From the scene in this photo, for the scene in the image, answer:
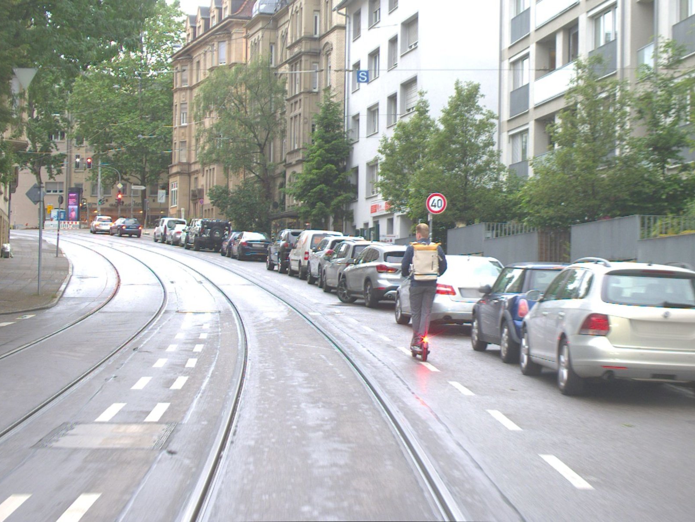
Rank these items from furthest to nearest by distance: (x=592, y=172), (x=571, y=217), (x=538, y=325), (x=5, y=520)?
(x=571, y=217), (x=592, y=172), (x=538, y=325), (x=5, y=520)

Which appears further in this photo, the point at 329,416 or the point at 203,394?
the point at 203,394

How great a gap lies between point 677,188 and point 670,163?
3.35 ft

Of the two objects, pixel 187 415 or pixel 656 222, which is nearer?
pixel 187 415

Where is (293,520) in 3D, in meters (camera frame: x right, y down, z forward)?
(-0.30, 1.44, 8.32)

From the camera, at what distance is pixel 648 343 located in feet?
49.9

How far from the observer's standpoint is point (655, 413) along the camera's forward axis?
49.2 ft

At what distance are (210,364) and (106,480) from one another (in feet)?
30.8

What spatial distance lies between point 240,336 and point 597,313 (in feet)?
35.1

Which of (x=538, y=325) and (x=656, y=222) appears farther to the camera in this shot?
(x=656, y=222)

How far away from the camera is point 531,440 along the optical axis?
1199 centimetres

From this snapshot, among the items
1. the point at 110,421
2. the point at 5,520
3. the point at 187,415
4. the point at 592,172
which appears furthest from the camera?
the point at 592,172

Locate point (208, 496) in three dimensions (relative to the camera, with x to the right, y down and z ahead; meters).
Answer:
(-0.84, 1.41, 8.95)

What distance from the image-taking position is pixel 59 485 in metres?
9.46

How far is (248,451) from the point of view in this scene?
11068 millimetres

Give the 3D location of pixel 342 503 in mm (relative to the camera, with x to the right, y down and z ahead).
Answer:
(-29, 1426, 8818)

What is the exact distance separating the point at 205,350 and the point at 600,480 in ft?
40.7

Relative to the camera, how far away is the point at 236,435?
39.5ft

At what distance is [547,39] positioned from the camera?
5404 centimetres

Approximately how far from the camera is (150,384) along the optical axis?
640 inches

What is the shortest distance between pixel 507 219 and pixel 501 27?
19.1 metres

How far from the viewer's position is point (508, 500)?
906cm

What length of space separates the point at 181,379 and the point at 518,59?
43.3 meters
